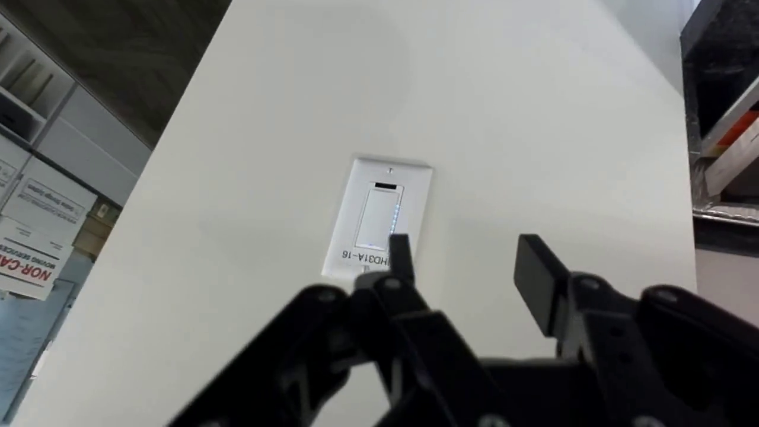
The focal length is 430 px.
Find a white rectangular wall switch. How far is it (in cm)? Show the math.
Position in the image: (388, 184)
Edges: (339, 212), (419, 231)
Size in pixels = √((419 − 339)² + (231 − 212)²) = 82 px
Real size ≈ 7.5 cm
Depth = focal length × real size ÷ size in pixels = 430 × 7.5 ÷ 82 = 39.3 cm
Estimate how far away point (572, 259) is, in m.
0.358
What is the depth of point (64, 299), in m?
2.471
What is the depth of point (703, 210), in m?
0.500
